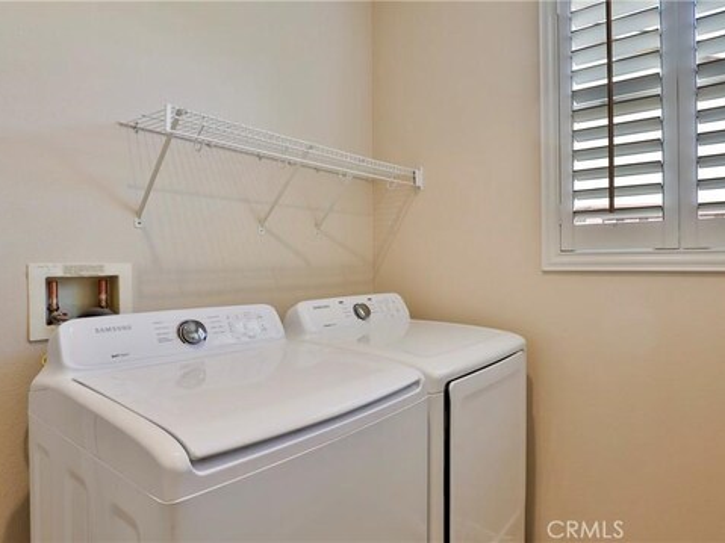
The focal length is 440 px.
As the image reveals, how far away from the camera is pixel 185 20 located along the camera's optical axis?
1457 mm

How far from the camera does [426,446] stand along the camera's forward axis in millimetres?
1032

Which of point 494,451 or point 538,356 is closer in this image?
point 494,451

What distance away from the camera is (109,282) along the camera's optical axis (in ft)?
4.35

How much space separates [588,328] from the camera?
4.87 feet

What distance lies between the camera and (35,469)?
40.5 inches

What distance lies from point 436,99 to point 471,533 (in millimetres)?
1613

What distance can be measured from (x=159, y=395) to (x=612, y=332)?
4.41 feet

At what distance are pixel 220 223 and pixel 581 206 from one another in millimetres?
1251

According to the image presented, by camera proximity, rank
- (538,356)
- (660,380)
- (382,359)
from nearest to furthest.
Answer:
(382,359)
(660,380)
(538,356)

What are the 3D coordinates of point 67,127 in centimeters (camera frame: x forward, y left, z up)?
(123, 76, 37)

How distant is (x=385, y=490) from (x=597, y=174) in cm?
121

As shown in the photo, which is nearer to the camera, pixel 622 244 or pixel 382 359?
pixel 382 359

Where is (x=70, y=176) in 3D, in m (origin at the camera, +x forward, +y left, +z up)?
(1.24, 0.76, 0.25)

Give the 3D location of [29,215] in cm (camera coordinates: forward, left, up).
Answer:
(118, 82, 14)

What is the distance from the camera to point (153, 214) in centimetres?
140

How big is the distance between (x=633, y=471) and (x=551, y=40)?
152 centimetres

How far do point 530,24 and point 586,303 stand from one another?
1.05 meters

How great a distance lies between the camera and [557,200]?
154cm

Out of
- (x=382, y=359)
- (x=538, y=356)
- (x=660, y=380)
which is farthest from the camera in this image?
(x=538, y=356)

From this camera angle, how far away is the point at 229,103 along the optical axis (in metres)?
1.56

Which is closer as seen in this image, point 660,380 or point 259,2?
point 660,380

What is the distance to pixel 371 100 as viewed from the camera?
213cm
